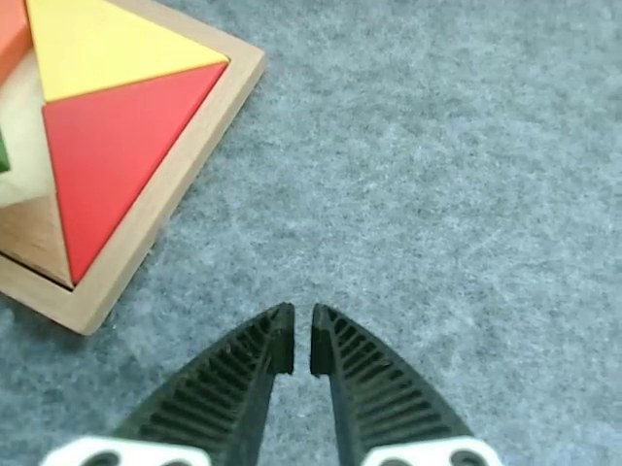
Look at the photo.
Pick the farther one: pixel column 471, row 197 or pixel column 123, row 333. pixel column 471, row 197
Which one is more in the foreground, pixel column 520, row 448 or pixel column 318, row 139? pixel column 520, row 448
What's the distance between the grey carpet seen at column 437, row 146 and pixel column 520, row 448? approx. 11.0 centimeters
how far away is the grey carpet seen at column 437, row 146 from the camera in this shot approx. 17.3 centimeters
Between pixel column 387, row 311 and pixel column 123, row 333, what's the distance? approx. 8.8 centimeters
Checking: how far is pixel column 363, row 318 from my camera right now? approx. 15.1 centimeters
